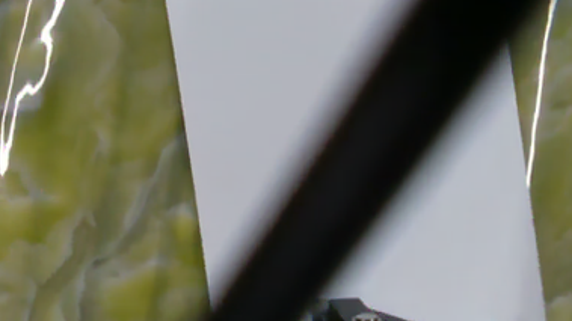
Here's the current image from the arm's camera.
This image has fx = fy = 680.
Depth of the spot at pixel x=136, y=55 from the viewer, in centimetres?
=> That's 43.3 centimetres.
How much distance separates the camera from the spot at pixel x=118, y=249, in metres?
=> That's 0.443 metres.
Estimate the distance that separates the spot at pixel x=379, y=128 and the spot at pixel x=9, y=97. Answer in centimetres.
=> roughly 23.4 centimetres
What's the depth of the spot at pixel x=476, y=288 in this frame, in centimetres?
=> Somewhere near 45.3 centimetres.
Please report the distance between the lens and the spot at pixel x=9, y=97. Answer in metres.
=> Approximately 0.431 metres.
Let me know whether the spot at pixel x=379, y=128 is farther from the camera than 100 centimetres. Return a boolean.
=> False
